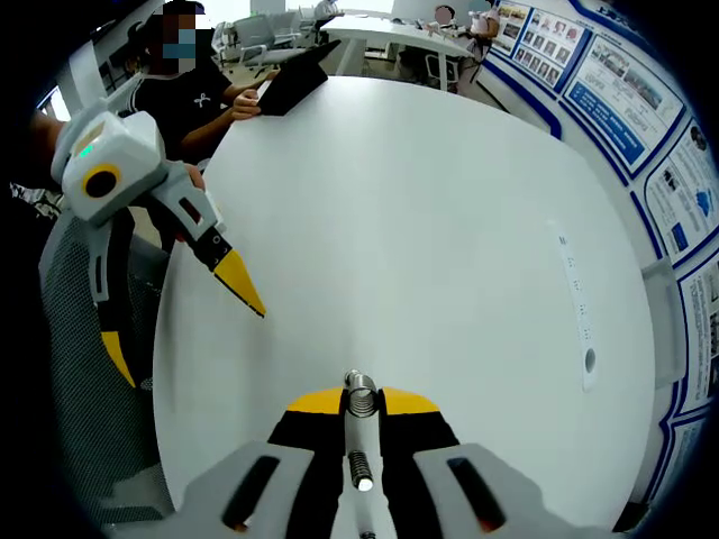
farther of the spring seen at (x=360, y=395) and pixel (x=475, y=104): pixel (x=475, y=104)
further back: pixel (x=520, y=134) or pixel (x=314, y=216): pixel (x=520, y=134)
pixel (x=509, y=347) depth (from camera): 8.8 inches
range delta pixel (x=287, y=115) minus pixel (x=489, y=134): -2.4 inches
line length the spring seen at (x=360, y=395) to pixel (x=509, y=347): 8.0 inches
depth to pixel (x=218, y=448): 6.0 inches
